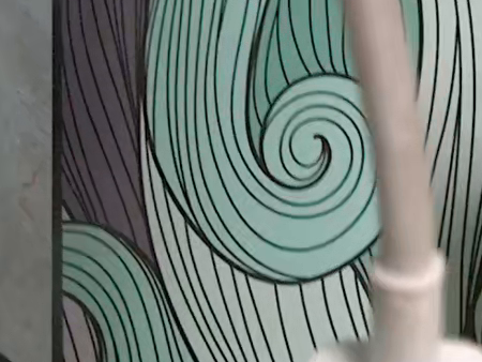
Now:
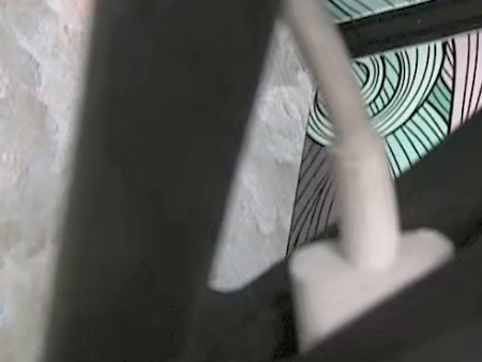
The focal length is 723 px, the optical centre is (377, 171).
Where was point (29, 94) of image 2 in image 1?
out of view
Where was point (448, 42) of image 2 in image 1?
out of view
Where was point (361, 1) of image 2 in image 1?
out of view
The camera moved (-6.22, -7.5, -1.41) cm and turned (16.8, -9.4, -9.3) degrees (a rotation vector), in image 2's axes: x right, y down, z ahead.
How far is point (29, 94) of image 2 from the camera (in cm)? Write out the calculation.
In image 1: out of view, so can't triangulate
Depth by eye ≈ 38.9 cm
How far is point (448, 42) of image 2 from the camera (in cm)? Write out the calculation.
In image 1: out of view, so can't triangulate
Depth by eye ≈ 77.2 cm
